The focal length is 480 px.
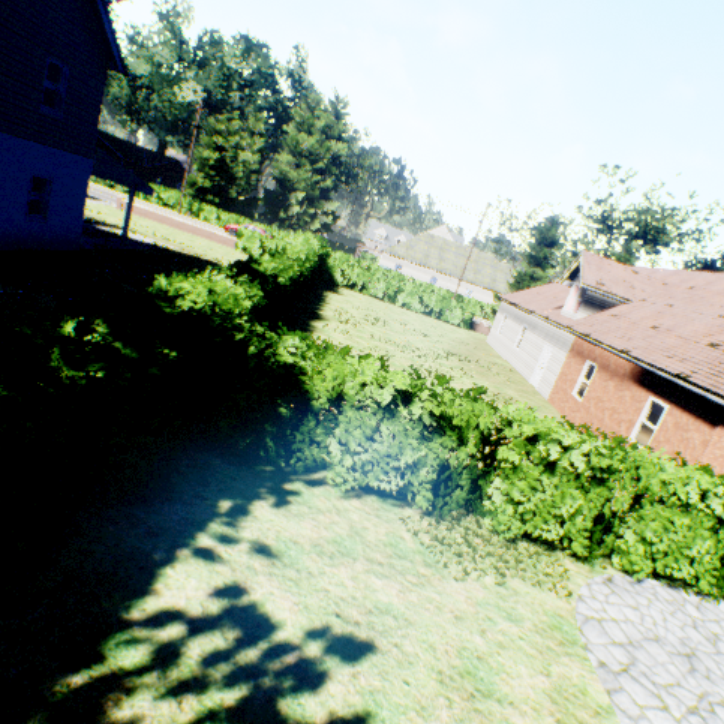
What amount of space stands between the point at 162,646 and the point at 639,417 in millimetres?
14468

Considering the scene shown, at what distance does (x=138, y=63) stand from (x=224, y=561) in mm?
90552

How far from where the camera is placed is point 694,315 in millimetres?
16647

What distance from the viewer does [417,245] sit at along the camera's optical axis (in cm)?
6524

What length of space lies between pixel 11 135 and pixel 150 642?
16.7 metres

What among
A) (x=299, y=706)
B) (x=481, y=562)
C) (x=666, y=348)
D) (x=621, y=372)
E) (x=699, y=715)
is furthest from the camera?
(x=621, y=372)

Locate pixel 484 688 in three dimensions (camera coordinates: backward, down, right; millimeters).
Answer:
(-5061, 3627, 1374)

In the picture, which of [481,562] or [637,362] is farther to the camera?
[637,362]

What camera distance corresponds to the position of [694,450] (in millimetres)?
11617

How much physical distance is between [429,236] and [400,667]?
216 feet

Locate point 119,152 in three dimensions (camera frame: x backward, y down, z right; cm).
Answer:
(-6497, -2634, -3025)

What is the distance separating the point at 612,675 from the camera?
227 inches

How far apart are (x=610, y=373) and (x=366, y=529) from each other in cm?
1334

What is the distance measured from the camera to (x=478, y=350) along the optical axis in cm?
3033

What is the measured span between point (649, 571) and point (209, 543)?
8153 millimetres

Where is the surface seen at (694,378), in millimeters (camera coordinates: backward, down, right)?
(-12314, 455, 9118)

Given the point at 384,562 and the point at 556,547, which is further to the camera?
the point at 556,547

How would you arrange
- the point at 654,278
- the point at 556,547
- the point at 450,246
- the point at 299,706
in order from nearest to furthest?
the point at 299,706, the point at 556,547, the point at 654,278, the point at 450,246

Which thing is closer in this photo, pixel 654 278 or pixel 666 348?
pixel 666 348

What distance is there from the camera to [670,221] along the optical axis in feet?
163

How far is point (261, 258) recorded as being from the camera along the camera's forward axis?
17977 mm

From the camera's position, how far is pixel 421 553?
7.17 metres

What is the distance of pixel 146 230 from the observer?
33167 mm
